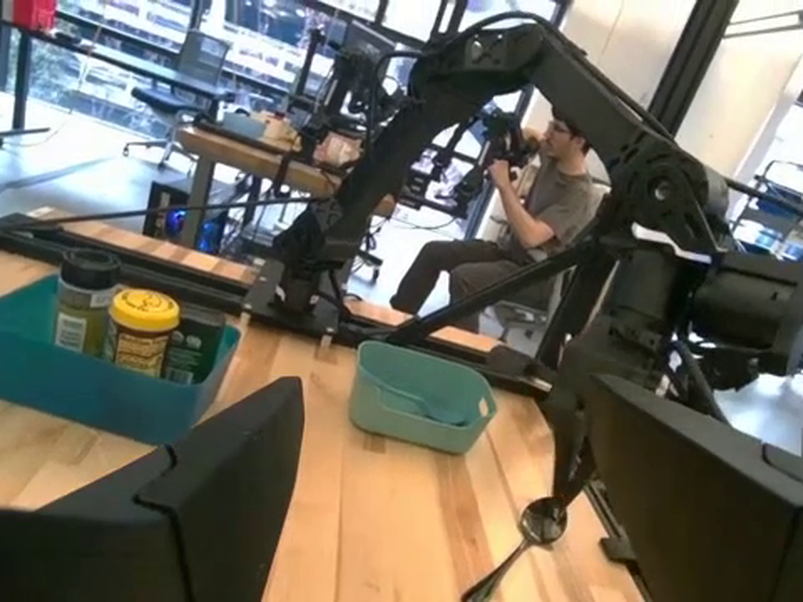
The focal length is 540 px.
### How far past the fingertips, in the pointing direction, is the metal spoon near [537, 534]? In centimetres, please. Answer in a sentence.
Projected onto the approach axis, the distance from the fingertips to the metal spoon near [537, 534] comes to 29.8 cm.

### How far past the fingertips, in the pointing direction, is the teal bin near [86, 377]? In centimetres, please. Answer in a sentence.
Projected onto the approach axis, the distance from the fingertips to the teal bin near [86, 377] comes to 27.3 cm.

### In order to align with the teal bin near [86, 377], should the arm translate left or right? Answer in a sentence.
From the hand's current position, the teal bin near [86, 377] is to the left.

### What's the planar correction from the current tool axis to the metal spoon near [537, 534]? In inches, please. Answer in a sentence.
It's 4.3 in right and 12.2 in down in the gripper's frame.

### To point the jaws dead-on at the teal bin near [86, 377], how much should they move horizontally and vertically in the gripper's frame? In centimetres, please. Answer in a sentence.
It's 25.7 cm left and 13.7 cm down in the gripper's frame.

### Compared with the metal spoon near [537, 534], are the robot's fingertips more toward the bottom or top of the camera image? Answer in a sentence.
The robot's fingertips are nearer the top of the camera image than the metal spoon near [537, 534].

